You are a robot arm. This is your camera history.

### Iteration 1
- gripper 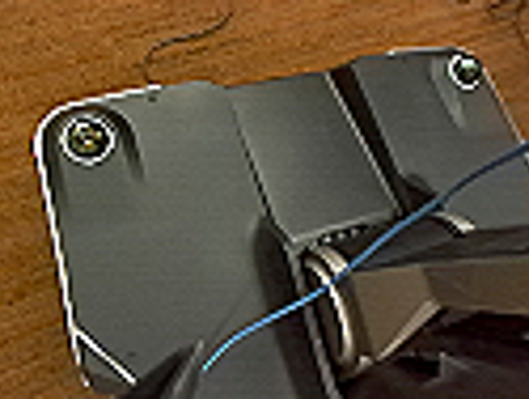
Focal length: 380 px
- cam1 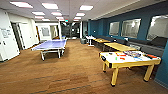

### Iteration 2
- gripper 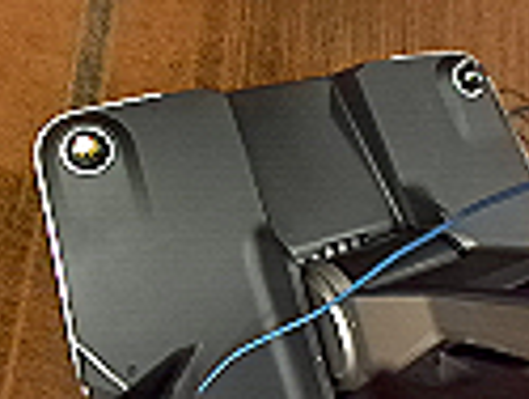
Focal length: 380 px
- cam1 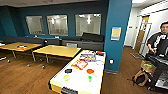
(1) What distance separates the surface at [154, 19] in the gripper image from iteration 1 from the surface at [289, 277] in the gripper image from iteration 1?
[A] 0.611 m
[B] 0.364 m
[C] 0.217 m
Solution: A
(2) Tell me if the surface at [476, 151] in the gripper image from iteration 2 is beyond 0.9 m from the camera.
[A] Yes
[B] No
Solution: B
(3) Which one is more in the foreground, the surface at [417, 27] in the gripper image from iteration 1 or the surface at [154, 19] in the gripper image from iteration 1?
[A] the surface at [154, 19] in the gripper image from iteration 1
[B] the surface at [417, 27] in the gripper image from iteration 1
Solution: A
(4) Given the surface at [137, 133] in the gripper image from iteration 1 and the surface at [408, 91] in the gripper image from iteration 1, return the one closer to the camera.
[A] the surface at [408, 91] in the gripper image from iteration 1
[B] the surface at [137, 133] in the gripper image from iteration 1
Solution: B
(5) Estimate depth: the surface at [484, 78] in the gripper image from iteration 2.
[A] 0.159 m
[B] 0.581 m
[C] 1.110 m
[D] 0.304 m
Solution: B
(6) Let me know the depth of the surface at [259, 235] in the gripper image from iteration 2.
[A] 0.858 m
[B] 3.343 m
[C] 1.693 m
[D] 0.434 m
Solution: D
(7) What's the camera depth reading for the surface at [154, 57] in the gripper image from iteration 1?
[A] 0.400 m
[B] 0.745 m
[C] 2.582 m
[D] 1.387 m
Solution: B
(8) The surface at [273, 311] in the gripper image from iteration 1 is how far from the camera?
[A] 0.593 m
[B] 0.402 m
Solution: B
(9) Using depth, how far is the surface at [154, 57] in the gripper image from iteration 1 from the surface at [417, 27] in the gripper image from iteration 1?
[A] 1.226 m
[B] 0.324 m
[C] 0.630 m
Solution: C
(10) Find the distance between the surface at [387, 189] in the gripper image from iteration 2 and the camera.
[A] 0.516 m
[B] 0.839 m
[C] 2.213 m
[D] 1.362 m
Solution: A
